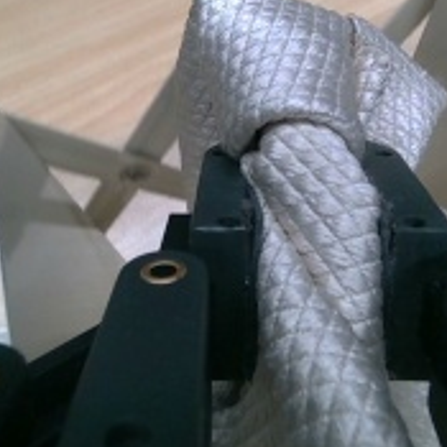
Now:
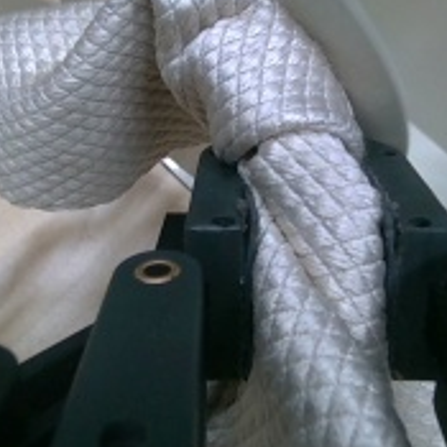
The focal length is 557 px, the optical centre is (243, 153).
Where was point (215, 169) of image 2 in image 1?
on the gripper
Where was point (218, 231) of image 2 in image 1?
on the gripper
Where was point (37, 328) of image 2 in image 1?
hidden
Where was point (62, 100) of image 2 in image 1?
hidden
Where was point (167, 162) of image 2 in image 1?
hidden
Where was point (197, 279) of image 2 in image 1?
on the gripper
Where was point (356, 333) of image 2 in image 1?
moved
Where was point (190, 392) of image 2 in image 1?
on the gripper
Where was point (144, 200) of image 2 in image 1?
hidden
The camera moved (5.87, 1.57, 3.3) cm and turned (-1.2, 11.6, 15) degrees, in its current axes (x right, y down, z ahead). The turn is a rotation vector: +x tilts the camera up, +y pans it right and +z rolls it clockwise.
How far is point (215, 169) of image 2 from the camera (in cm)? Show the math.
Same point in image 1: it moves with the camera, so can't triangulate
Estimated depth ≈ 9.5 cm
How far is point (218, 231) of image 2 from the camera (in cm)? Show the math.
Same point in image 1: it moves with the camera, so can't triangulate
Estimated depth ≈ 7.7 cm
